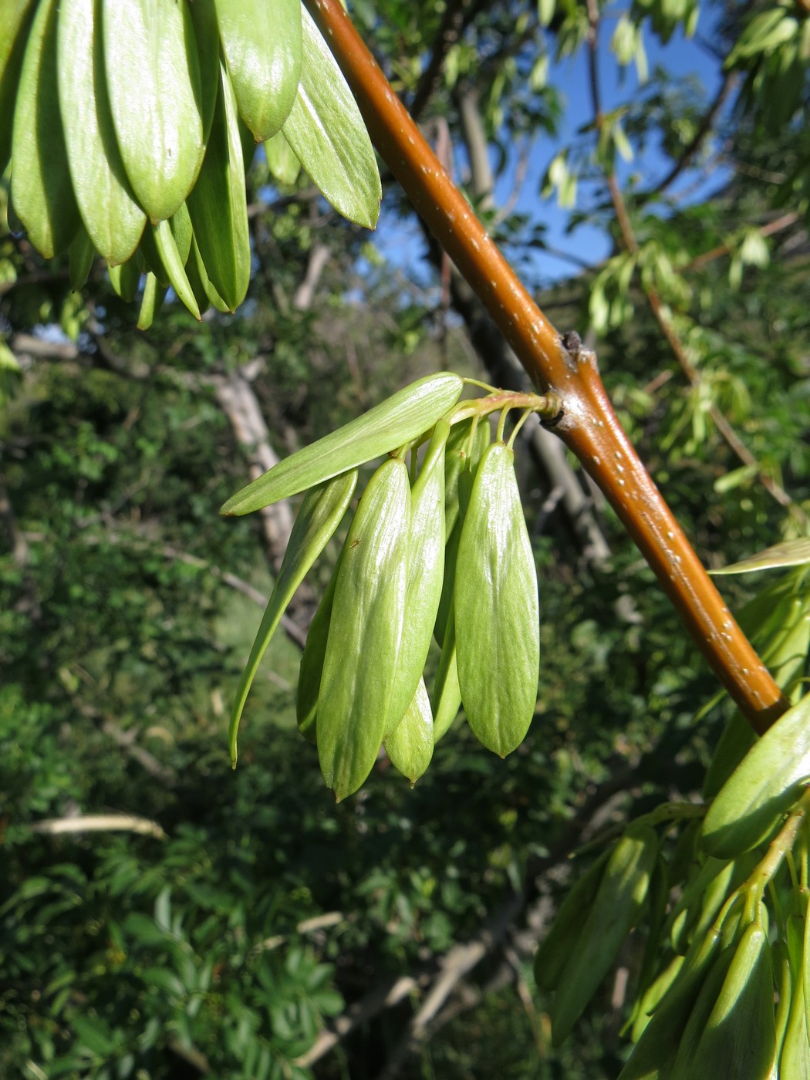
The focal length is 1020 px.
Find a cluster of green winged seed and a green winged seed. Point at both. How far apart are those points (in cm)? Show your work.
Cluster of green winged seed: at (410, 582), depth ~ 11.3 cm
Green winged seed: at (366, 631), depth ~ 10.9 cm
Difference across the image ~ 0.7 cm
Depth difference = 11.3 - 10.9 = 0.4 cm
Straight-line distance = sqrt(difference across the image**2 + depth difference**2) = sqrt(0.7**2 + 0.4**2) = 0.8 cm
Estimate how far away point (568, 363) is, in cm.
13.5
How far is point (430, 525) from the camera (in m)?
0.12
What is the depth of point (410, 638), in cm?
11.0
